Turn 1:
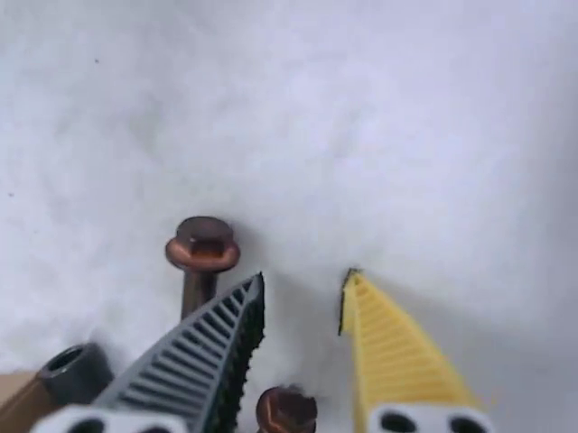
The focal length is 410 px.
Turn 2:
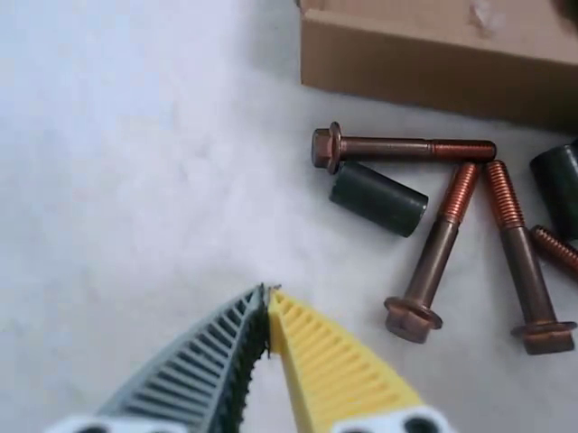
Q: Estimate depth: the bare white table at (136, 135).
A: Close to 18.0 centimetres.
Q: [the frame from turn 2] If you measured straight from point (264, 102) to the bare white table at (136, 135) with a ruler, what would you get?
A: Estimated: 5.8 centimetres.
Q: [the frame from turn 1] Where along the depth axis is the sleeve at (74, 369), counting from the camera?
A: The depth is 14.1 centimetres.
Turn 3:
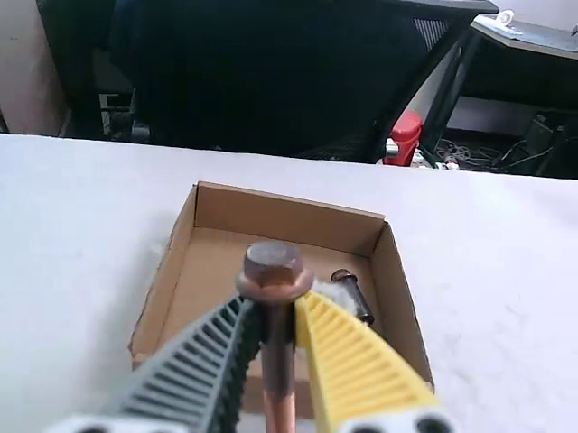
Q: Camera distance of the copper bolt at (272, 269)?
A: 11.1 centimetres, roughly.
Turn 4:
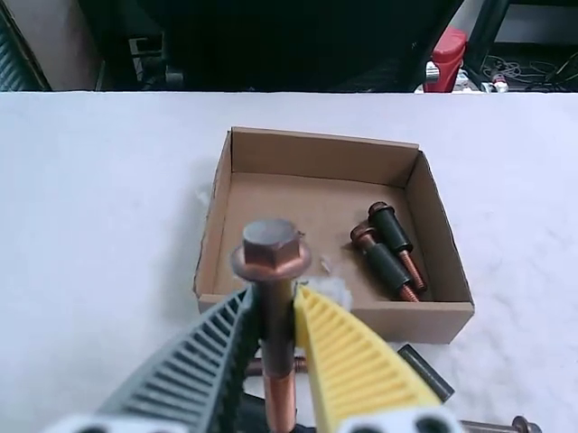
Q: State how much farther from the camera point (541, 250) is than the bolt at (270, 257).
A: Looks like 21.4 centimetres.
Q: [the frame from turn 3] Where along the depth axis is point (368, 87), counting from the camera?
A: It's roughly 63.6 centimetres from the lens.
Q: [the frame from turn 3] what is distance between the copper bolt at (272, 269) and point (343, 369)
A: ~3.2 centimetres
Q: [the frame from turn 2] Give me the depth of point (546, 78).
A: It's about 15.0 centimetres away.
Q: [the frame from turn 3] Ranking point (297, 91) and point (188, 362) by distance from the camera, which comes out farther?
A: Point (297, 91) sits farther back.
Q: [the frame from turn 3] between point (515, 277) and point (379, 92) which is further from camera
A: point (379, 92)
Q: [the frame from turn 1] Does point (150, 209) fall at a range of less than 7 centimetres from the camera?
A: nope
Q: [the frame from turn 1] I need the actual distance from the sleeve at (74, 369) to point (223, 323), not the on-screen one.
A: Around 7.2 centimetres, point to point.
